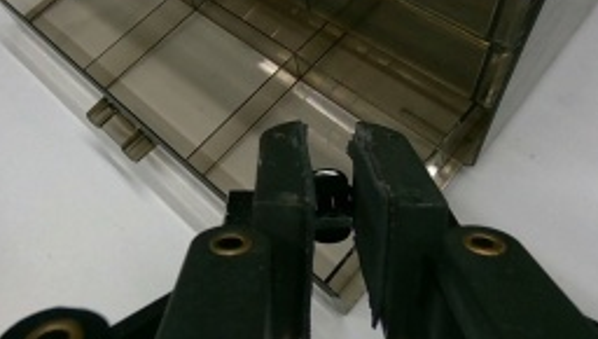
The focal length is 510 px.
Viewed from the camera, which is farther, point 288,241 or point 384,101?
point 384,101

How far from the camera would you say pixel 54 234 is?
0.672 feet

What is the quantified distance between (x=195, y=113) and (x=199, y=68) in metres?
0.02

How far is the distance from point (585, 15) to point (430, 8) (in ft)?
0.37

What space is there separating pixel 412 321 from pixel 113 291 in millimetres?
145

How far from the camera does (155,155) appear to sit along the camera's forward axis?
0.711ft

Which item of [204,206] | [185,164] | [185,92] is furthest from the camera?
[185,92]

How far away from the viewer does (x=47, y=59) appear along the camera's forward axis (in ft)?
0.82

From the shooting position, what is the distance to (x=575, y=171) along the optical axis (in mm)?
193

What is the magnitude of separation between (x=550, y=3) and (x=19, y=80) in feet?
0.77

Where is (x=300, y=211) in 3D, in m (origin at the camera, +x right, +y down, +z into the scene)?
(0.000, 0.006, 0.073)

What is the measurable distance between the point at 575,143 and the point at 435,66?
0.07 m

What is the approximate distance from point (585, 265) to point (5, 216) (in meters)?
0.22

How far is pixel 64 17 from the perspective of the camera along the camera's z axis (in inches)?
10.20

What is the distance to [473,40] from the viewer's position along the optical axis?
0.14m

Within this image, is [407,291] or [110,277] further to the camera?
[110,277]

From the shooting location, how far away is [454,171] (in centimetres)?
19.6

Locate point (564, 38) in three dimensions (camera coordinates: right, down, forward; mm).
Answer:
(103, -51, 195)

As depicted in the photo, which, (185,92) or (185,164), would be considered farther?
(185,92)

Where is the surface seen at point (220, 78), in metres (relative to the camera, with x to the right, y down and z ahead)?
(-0.036, -0.042, 0.230)

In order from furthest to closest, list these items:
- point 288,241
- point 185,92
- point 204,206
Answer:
point 185,92 > point 204,206 > point 288,241

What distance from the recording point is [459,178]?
0.645 ft

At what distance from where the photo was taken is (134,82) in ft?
0.77
